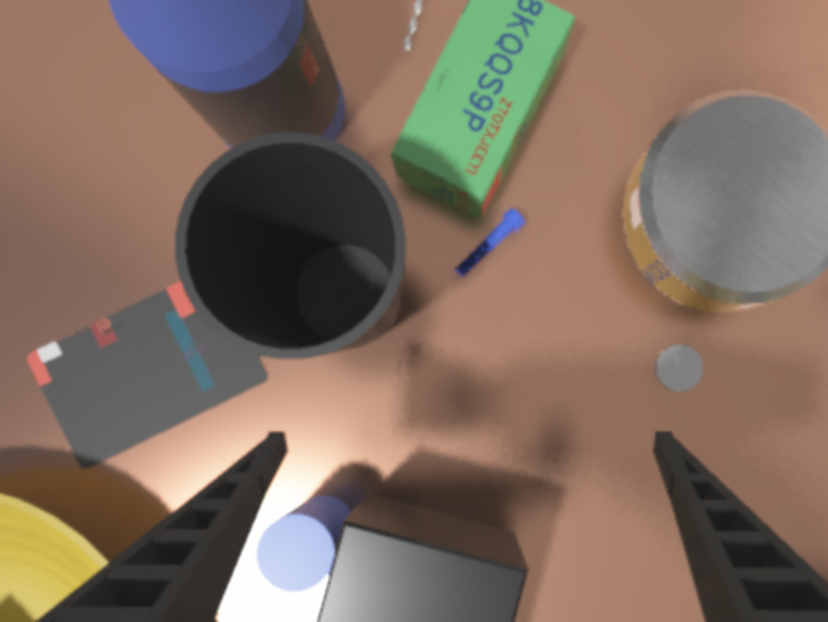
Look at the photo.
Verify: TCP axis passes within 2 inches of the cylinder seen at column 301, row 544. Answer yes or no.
No
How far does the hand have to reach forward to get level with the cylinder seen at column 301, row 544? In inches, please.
0.9 inches
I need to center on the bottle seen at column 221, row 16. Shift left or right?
Left
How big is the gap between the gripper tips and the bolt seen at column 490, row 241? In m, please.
0.120 metres
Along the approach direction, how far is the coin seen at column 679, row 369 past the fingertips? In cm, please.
10.0 centimetres
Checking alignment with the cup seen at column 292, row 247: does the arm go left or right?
Left
